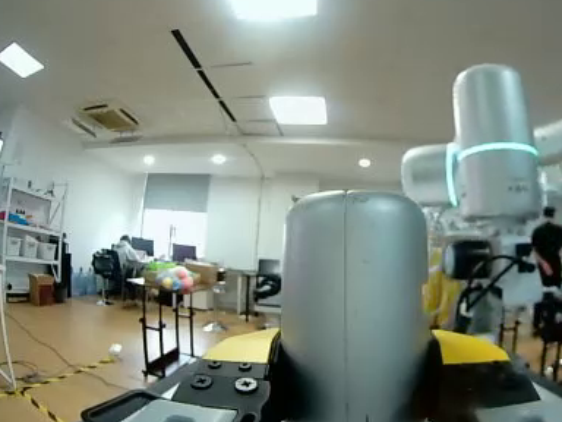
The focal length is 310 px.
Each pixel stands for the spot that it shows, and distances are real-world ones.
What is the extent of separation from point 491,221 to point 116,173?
6.02 metres

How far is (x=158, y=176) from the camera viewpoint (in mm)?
5543

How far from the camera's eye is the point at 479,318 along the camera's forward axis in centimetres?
24.6

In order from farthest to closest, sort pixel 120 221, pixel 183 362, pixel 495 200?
pixel 120 221
pixel 183 362
pixel 495 200

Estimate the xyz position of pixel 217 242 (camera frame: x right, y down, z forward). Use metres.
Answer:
(-1.079, 0.520, 5.115)

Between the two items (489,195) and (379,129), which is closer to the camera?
(489,195)

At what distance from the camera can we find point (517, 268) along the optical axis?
9.26 inches

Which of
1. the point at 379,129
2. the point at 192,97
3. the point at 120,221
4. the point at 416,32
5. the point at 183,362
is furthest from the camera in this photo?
the point at 120,221

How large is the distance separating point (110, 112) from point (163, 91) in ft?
3.54

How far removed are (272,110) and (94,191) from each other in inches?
138.85

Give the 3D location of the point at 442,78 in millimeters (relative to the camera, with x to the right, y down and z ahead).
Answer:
(1431, -1242, 2382)

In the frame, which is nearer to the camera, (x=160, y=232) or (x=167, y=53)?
(x=167, y=53)

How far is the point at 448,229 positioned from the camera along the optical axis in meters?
1.62

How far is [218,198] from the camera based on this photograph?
525.1 centimetres

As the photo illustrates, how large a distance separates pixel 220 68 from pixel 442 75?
2067mm

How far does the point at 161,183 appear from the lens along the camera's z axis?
18.045 feet

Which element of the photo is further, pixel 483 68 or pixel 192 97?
pixel 192 97

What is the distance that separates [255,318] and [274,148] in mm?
2590

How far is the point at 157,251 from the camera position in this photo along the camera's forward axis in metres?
5.29

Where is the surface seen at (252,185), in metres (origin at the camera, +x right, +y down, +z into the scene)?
(-0.485, -0.421, 5.191)

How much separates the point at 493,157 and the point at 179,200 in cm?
552.2

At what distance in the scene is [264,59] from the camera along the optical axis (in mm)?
2515

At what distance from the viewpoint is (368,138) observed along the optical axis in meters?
3.95
